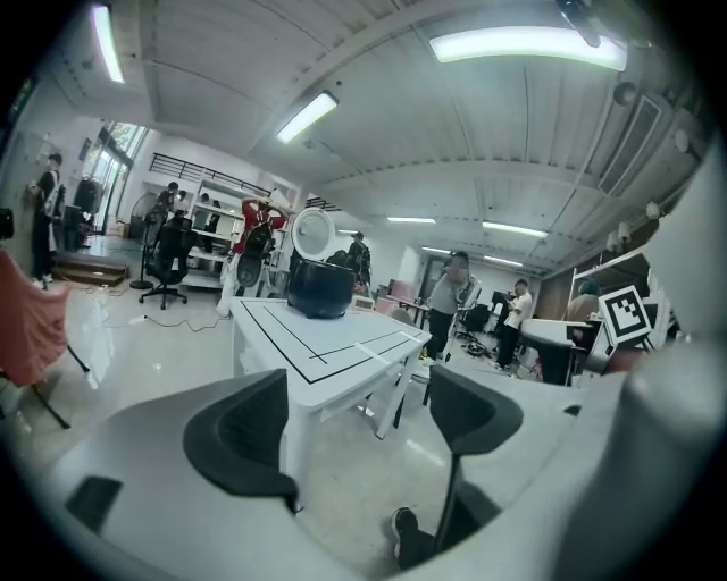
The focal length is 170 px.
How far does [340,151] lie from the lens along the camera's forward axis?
94.98 inches

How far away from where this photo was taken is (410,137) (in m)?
1.781

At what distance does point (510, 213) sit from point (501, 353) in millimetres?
2713

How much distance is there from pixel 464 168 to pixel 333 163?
2283 millimetres

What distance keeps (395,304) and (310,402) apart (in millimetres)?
1715

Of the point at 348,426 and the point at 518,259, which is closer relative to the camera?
the point at 348,426

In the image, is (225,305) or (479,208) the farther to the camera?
(479,208)

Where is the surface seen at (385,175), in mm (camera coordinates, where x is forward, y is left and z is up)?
(2845, -445, 2090)

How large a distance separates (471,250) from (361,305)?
5.531 meters

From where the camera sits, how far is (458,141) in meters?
1.564

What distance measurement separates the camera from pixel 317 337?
500mm

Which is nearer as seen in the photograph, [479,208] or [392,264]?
[479,208]

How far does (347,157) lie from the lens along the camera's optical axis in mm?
2549

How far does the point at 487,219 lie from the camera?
10.558 ft

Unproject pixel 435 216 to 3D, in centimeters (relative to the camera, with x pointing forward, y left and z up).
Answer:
(403.2, -190.3, 183.7)

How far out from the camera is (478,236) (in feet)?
14.005

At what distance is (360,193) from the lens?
12.722 feet

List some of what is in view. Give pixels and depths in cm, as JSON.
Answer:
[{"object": "cooker", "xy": [320, 288], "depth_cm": 64.6}]
